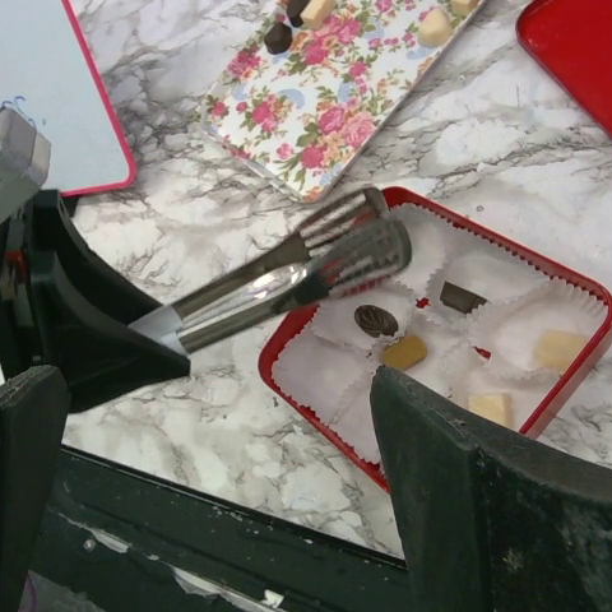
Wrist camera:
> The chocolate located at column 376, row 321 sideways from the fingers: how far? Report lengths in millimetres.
119 mm right
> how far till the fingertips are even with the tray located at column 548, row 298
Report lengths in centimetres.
Roughly 17.0 cm
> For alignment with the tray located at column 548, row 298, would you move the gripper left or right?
Right
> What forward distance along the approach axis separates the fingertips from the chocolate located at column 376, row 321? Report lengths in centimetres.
Roughly 19.7 cm
